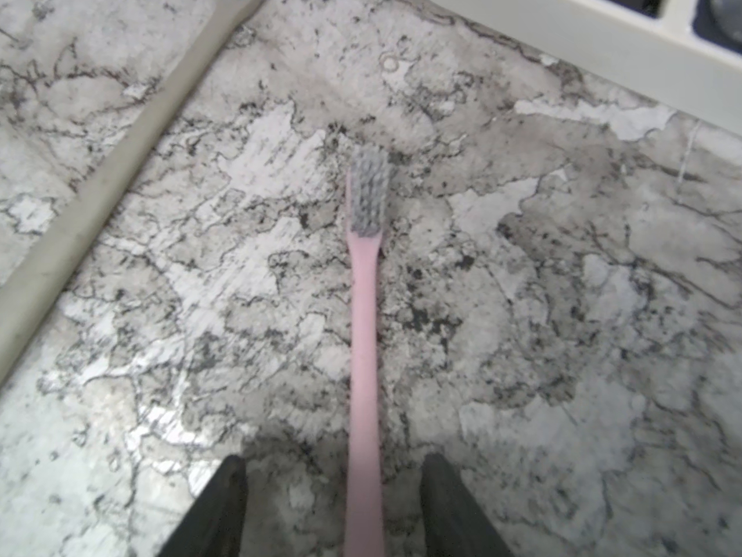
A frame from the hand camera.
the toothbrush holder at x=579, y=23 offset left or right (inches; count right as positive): +2.4
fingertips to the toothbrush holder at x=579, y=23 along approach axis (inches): 2.1
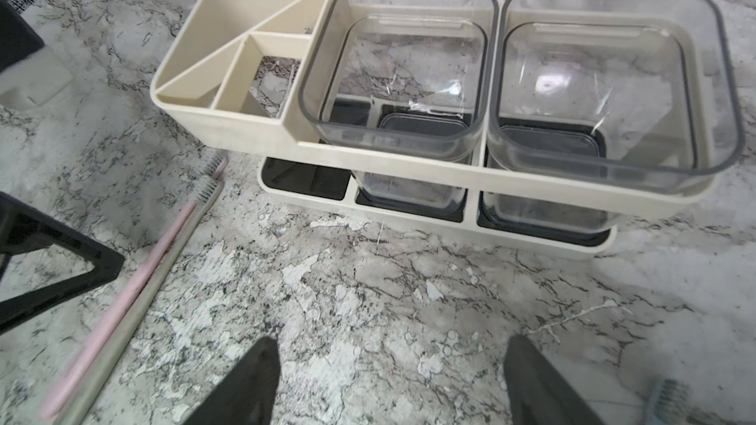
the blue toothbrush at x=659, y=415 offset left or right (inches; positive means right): +5.0
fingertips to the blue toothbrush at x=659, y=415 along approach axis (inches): 1.3
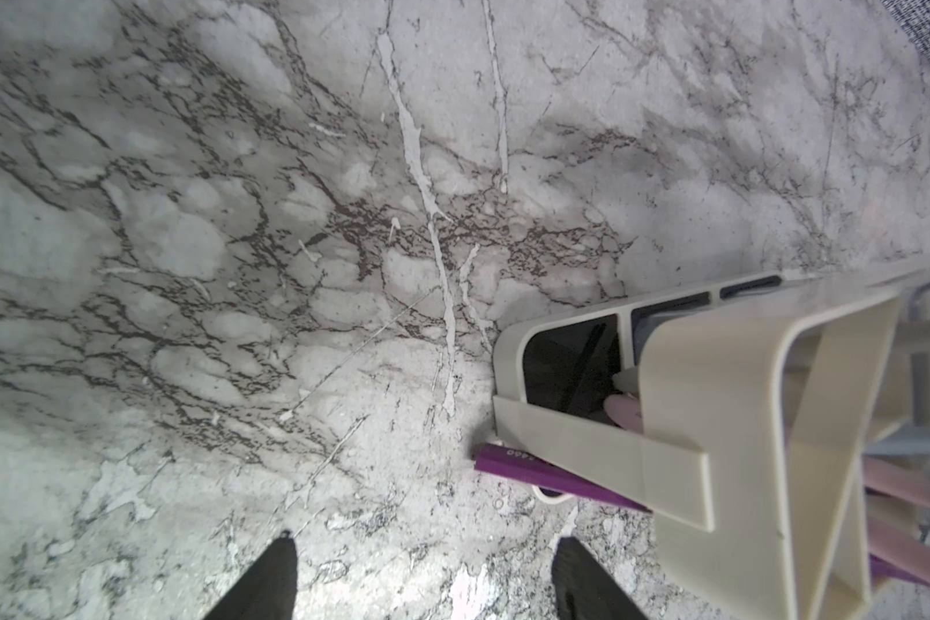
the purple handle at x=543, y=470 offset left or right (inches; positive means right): +2.0
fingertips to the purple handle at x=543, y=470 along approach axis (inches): 2.2
